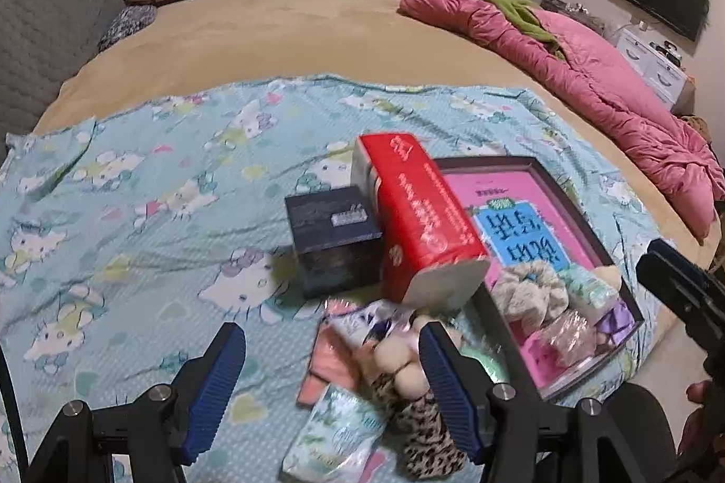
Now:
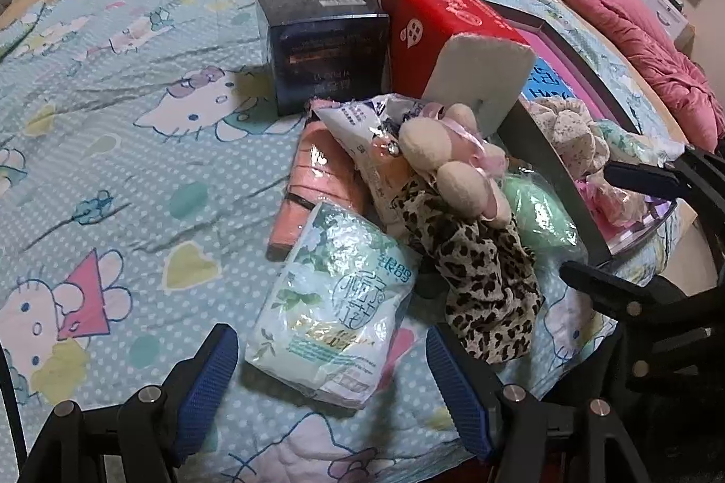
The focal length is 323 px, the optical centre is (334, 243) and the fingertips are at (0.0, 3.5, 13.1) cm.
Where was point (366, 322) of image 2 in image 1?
[351, 452]
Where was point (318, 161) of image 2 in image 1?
[330, 350]
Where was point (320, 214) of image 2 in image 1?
[328, 392]
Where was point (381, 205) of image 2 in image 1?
[367, 381]
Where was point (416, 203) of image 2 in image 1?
[384, 389]
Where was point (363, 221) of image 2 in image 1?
[354, 395]
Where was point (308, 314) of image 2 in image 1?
[318, 448]
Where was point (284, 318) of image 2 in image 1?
[305, 450]
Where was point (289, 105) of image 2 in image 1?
[312, 290]
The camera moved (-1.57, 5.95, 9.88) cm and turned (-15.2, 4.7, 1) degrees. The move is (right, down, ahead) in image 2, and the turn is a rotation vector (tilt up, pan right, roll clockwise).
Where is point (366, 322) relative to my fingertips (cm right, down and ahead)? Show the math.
Same point in image 1: (351, 452)
Lens distortion: too large to triangulate
Estimated depth ≈ 12.6 cm
Right of the camera = (x - centre x) · depth / focal length = (366 - 334) · 12.6 / 323 = 1.2 cm
Down from the camera = (y - centre y) · depth / focal length = (322 - 243) · 12.6 / 323 = 3.1 cm
Offset = (right, down, depth) - fingertips = (1.2, 3.1, 12.6) - (0.0, 3.5, 13.1) = (1.2, -0.4, -0.5) cm
Between the fingers? yes
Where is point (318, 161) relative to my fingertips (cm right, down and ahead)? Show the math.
Same point in image 1: (330, 350)
Lens distortion: too large to triangulate
Estimated depth ≈ 16.4 cm
Right of the camera = (x - centre x) · depth / focal length = (318 - 334) · 16.4 / 323 = -0.8 cm
Down from the camera = (y - centre y) · depth / focal length = (161 - 243) · 16.4 / 323 = -4.2 cm
Offset = (right, down, depth) - fingertips = (-0.8, -4.2, 16.4) - (0.0, 3.5, 13.1) = (-0.8, -7.7, 3.3) cm
Between the fingers? no
